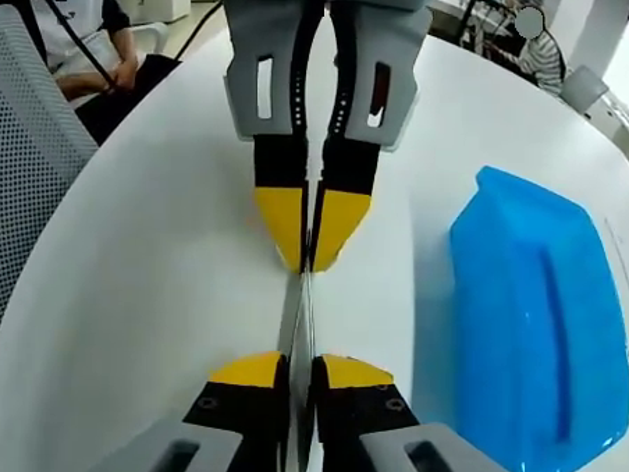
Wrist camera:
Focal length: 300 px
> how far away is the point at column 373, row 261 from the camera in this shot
6.4 inches
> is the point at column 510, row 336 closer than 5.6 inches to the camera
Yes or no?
yes
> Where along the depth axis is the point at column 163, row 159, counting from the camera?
7.1 inches
